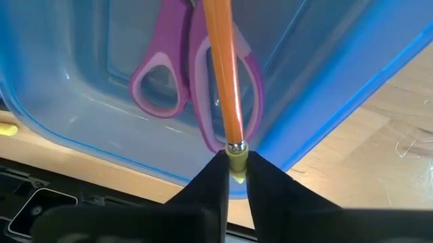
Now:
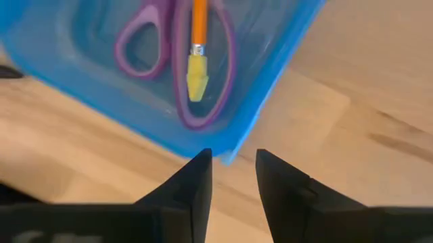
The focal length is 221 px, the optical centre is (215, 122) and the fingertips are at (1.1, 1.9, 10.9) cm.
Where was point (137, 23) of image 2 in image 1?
[150, 67]
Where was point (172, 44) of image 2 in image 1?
[190, 86]
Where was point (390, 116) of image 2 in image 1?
[431, 132]
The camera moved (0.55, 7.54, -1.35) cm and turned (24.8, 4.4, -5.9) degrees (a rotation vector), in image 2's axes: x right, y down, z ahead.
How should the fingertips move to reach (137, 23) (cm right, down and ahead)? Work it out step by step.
Same point in image 1: (150, 67)
Lens distortion: small
Corrected for the turn = (150, 67) rotated by (-24.8, -4.4, 5.9) degrees = (133, 157)
Disparity in y = 157 - 23 = 134 px
Pixels from centre = 157 - 122 = 35 px
Depth = (focal length × move down - pixels from centre × move ahead) / disparity = (221 × 7.54 - 35 × (-1.35)) / 134 = (1666.34 - (-47.25)) / 134 = 1713.59 / 134 = 12.8 cm
Right of the camera = (x - centre x) × depth / focal length = (137 - 215) × 12.8 / 221 = -4.5 cm
Down from the camera = (y - centre y) × depth / focal length = (23 - 122) × 12.8 / 221 = -5.7 cm
From the fingertips = (right, down, depth) - fingertips = (-4.5, -5.7, 12.8) - (1.1, 1.9, 10.9) = (-5.6, -7.6, 1.9) cm
Between the fingers? no
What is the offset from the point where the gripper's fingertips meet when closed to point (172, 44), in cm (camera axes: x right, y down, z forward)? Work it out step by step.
Same point in image 1: (190, 86)
Lens distortion: small
Corrected for the turn = (190, 86) rotated by (-24.8, -4.4, 5.9) degrees = (171, 180)
Disparity in y = 180 - 44 = 136 px
Pixels from centre = 180 - 122 = 58 px
Depth = (focal length × move down - pixels from centre × move ahead) / disparity = (221 × 7.54 - 58 × (-1.35)) / 136 = (1666.34 - (-78.3)) / 136 = 1744.64 / 136 = 12.8 cm
Right of the camera = (x - centre x) × depth / focal length = (172 - 215) × 12.8 / 221 = -2.5 cm
Down from the camera = (y - centre y) × depth / focal length = (44 - 122) × 12.8 / 221 = -4.5 cm
From the fingertips = (right, down, depth) - fingertips = (-2.5, -4.5, 12.8) - (1.1, 1.9, 10.9) = (-3.6, -6.4, 1.9) cm
Between the fingers? no
